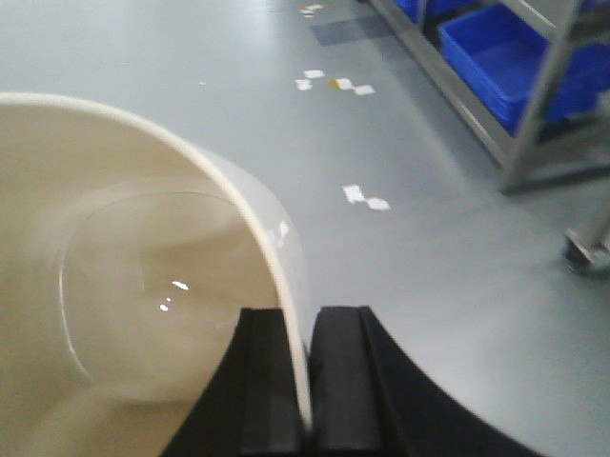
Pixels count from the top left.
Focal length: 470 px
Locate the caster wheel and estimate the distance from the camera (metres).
[582, 248], 1.15 m
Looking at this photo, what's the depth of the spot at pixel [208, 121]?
1.73 m.
